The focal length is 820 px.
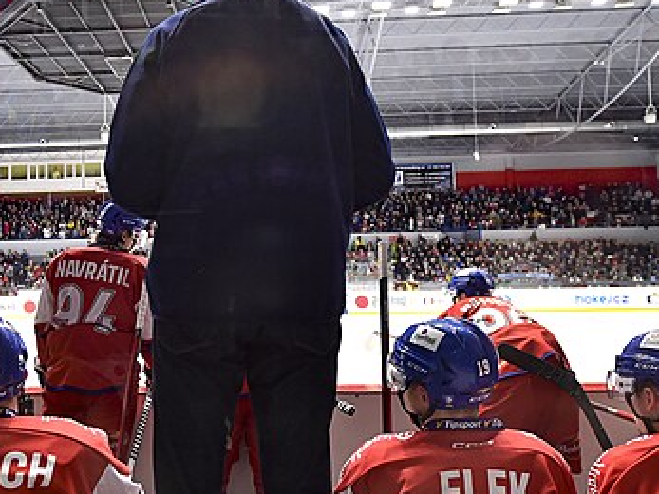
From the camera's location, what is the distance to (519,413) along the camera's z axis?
281cm

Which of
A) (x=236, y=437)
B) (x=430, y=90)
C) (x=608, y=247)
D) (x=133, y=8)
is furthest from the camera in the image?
(x=430, y=90)

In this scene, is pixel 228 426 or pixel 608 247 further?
pixel 608 247

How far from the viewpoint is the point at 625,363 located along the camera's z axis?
69.6 inches

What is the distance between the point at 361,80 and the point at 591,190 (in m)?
5.25

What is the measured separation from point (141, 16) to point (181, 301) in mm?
3152

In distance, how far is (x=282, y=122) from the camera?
1178mm

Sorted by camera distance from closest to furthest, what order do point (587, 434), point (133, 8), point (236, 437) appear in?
point (236, 437) → point (587, 434) → point (133, 8)

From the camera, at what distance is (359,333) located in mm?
2767

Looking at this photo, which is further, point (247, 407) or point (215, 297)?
point (247, 407)

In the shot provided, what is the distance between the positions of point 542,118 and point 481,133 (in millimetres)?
811

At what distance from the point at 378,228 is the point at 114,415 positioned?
1184 millimetres

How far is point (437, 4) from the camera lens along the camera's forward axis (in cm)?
912

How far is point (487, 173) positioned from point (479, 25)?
10.3 feet

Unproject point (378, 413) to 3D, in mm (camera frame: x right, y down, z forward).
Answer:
(167, 579, 2918)

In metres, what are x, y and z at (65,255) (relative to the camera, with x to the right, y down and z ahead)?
(-0.97, 0.03, 2.94)

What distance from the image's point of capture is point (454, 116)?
848cm

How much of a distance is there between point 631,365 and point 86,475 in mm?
1100

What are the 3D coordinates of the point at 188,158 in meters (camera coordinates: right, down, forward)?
(-0.20, -0.13, 1.15)

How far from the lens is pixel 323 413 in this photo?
123cm

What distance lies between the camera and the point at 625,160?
5.36 m

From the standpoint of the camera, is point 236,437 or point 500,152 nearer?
point 236,437

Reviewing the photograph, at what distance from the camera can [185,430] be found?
3.92ft
